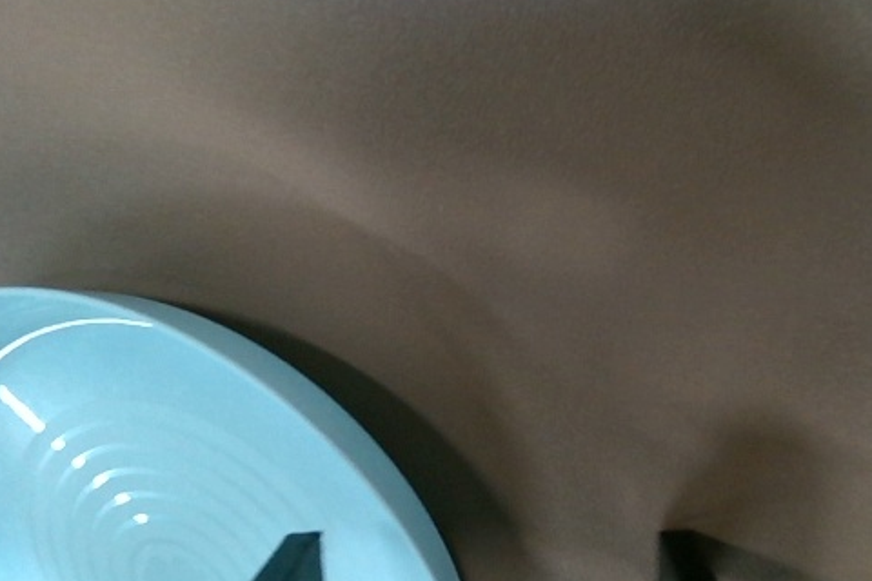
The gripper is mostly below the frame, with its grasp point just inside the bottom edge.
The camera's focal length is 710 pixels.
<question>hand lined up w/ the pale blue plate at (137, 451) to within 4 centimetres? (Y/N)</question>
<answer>N</answer>
